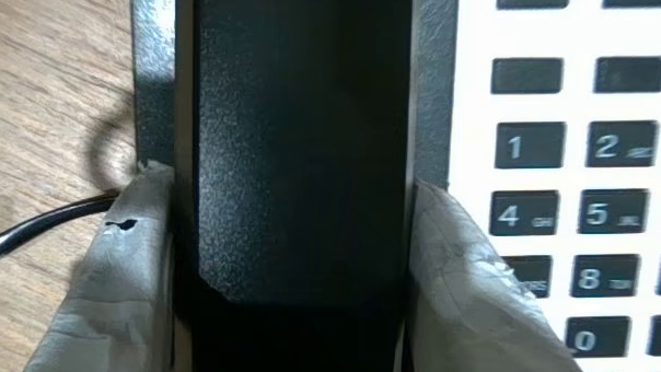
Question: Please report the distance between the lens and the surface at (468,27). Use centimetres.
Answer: It's roughly 16.1 centimetres from the lens.

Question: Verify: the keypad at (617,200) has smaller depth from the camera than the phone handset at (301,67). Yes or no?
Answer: No

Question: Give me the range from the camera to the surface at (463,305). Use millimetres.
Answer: 84 millimetres, roughly.

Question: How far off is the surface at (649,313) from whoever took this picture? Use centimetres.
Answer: Maybe 17.9 centimetres.

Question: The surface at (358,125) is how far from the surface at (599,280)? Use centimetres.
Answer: roughly 10.6 centimetres

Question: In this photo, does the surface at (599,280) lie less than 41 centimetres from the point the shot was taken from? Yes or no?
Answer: Yes

